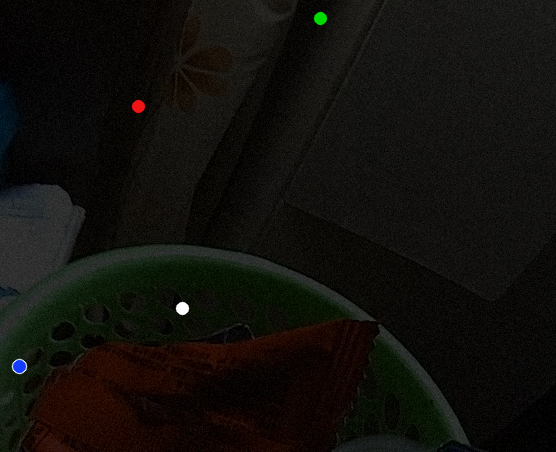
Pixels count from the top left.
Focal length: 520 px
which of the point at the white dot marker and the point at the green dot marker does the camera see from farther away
point at the green dot marker

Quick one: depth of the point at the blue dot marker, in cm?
20.3

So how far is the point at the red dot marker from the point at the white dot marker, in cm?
16.2

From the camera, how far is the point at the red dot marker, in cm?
37.0

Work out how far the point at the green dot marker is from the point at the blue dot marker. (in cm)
60.4

